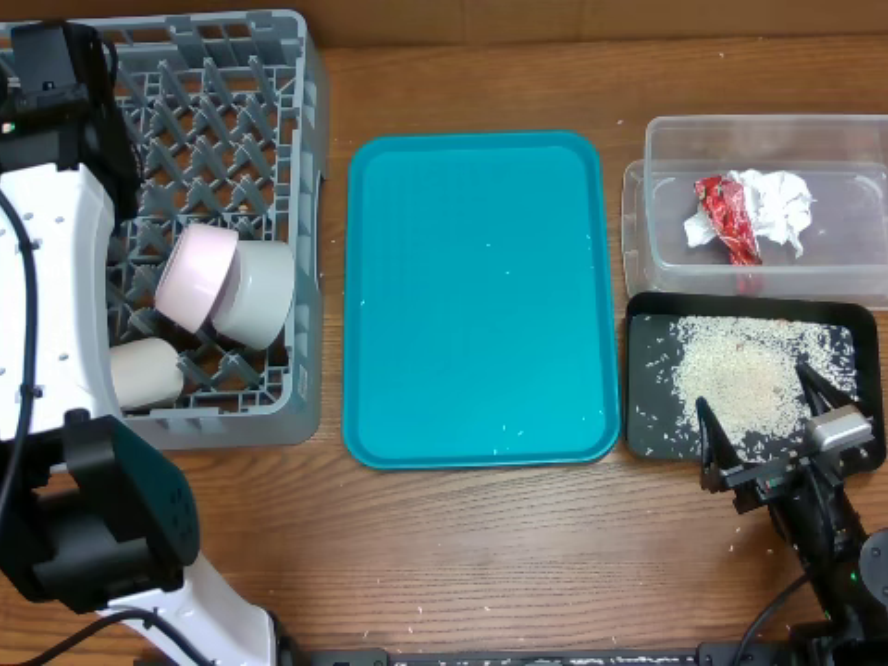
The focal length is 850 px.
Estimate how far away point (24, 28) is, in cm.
57.8
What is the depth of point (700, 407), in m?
0.728
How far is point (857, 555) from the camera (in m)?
0.592
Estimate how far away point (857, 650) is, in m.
0.643
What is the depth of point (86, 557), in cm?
47.3
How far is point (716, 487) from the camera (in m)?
0.691
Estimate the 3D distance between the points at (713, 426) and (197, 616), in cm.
42.5
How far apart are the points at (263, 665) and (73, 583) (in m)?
0.222
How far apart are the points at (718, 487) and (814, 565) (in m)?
0.094
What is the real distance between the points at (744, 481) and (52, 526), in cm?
50.2
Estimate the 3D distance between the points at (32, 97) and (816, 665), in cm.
70.2
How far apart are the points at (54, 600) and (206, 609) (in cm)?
11.2
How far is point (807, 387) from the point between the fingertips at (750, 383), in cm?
5.2
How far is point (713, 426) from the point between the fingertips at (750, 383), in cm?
6.2
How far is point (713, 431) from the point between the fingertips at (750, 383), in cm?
6.7
